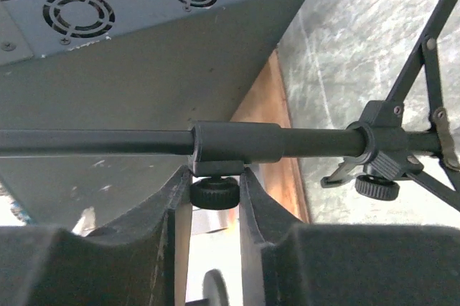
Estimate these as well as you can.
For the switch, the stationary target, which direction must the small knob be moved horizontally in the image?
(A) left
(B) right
A
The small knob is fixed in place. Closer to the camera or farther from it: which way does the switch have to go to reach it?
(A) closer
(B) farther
A
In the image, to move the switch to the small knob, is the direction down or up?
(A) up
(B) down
B
